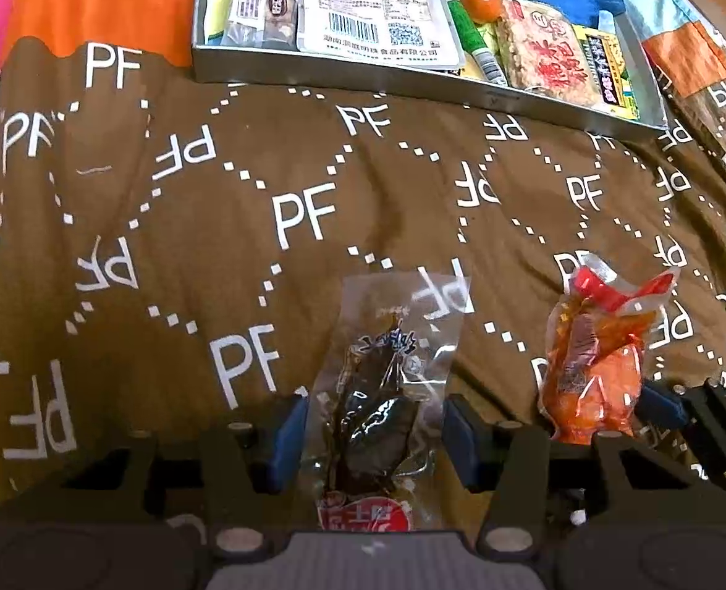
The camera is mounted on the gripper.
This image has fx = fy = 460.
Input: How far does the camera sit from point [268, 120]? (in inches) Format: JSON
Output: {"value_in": 8.8}
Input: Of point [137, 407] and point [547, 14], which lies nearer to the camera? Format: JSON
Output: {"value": "point [137, 407]"}
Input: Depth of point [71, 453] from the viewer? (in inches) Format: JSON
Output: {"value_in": 4.1}
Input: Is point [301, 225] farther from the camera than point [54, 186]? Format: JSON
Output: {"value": true}
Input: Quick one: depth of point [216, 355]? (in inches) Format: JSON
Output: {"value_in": 6.5}
